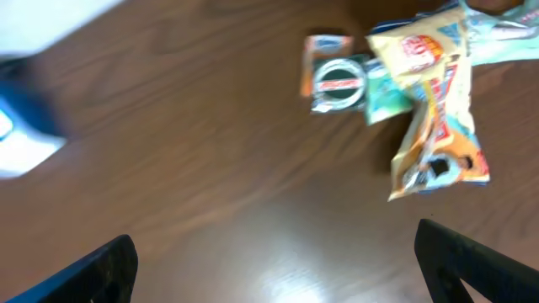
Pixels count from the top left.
How far from the tips of my gripper is the green packet at (390, 103)? -> 29.3 centimeters
